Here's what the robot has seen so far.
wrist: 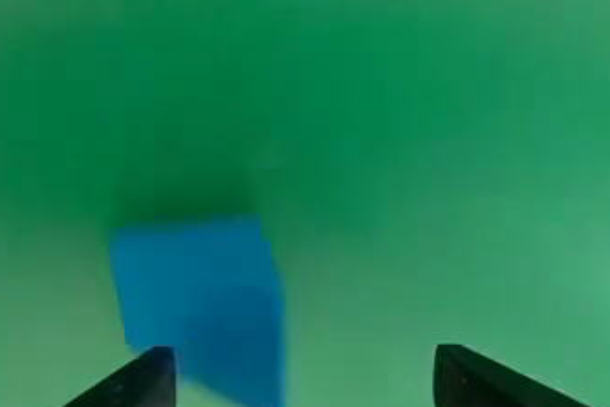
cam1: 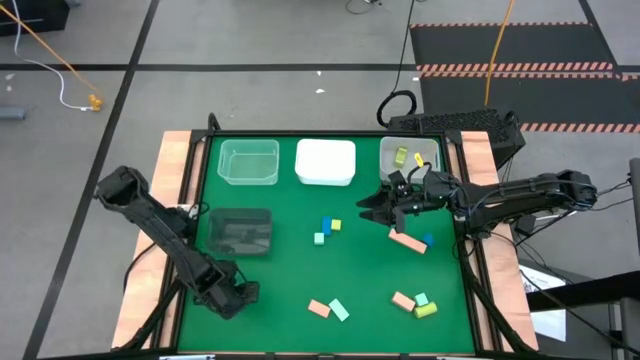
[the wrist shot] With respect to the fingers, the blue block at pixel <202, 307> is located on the left.
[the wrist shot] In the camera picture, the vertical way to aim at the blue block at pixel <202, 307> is up.
